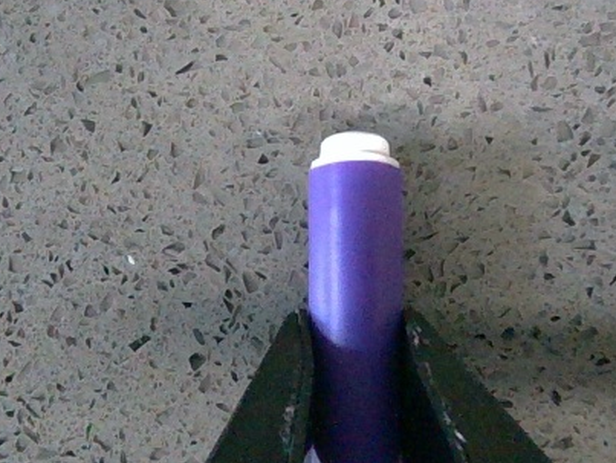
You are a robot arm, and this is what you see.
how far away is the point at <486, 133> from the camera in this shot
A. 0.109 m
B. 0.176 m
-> A. 0.109 m
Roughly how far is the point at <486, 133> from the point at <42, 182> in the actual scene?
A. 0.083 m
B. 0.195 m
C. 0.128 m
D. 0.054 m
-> A. 0.083 m
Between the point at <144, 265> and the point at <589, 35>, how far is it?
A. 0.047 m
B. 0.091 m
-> B. 0.091 m
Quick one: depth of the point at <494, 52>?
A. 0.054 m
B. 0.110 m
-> B. 0.110 m
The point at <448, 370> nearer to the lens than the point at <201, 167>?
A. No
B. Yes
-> B. Yes
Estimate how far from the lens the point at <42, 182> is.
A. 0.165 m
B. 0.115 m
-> B. 0.115 m
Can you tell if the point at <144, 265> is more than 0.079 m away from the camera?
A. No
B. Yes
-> B. Yes
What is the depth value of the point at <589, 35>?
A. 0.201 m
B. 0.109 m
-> B. 0.109 m
